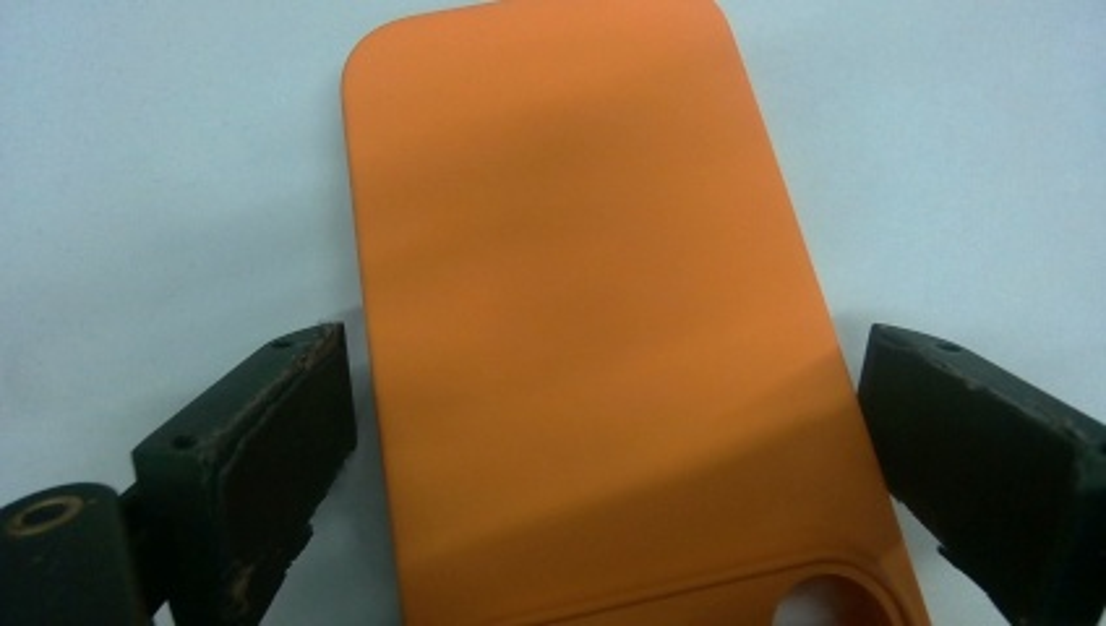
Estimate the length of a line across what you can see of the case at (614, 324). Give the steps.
Real size ≈ 6.8 cm
Edge pixels: (372, 355), (822, 299)
Apparent size = √((822 − 372)² + (355 − 299)²) = 453 px
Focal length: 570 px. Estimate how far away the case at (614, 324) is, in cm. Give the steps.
Depth = focal length × real size ÷ apparent size = 570 × 6.8 ÷ 453 = 8.6 cm
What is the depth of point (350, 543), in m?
0.10
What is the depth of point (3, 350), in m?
0.11
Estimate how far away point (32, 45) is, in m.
0.12
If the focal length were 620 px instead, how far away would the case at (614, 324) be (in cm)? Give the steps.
Depth = focal length × real size ÷ apparent size = 620 × 6.8 ÷ 453 = 9.3 cm
